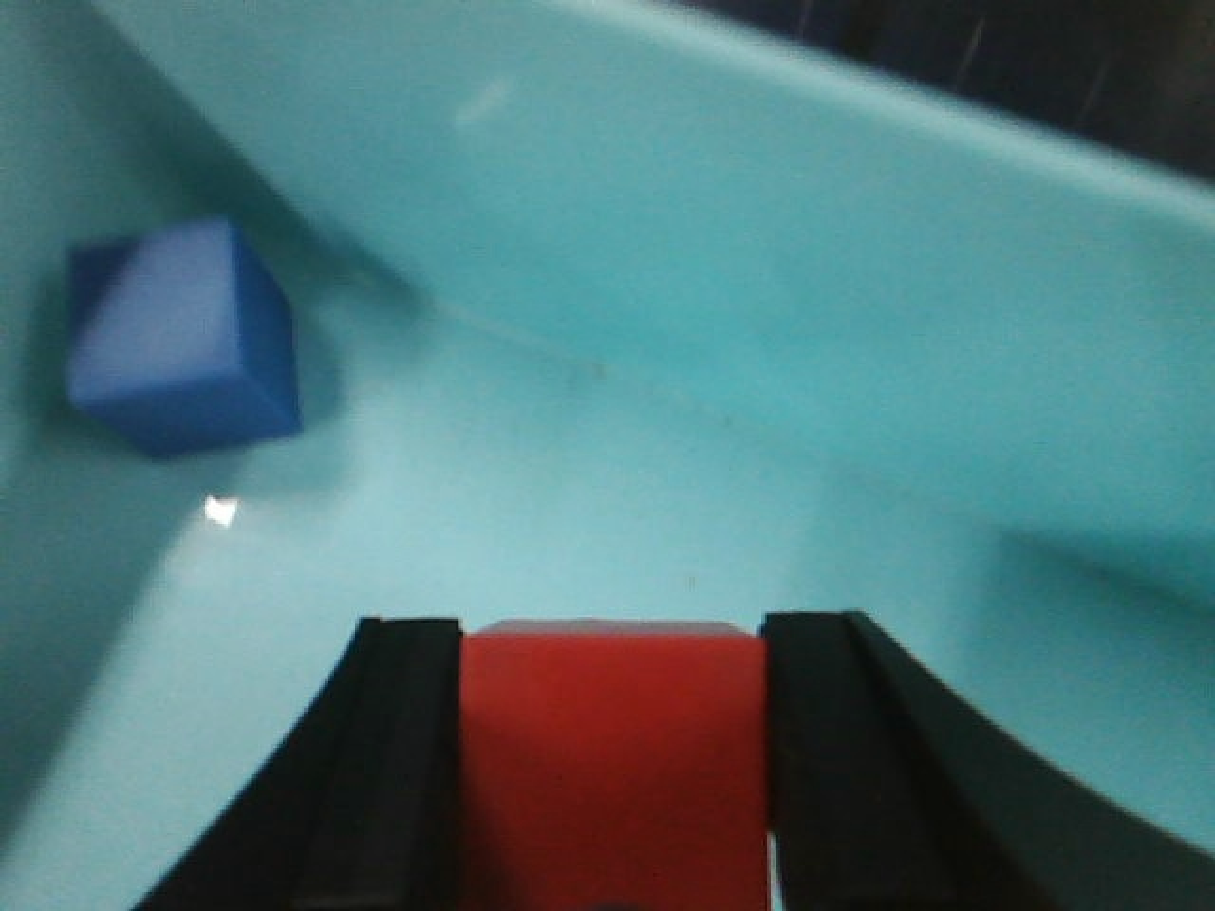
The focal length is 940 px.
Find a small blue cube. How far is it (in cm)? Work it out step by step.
Position in the image: (183, 346)
Edge pixels: (70, 358), (290, 319)
Size in the image = √((290 − 70)² + (358 − 319)²) = 223 px
Actual size ≈ 4.7 cm
Distance = focal length × actual size ÷ size in the image = 940 × 4.7 ÷ 223 = 19.8 cm
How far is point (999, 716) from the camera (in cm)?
20.4
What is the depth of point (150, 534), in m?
0.218
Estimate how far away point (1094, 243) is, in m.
0.133
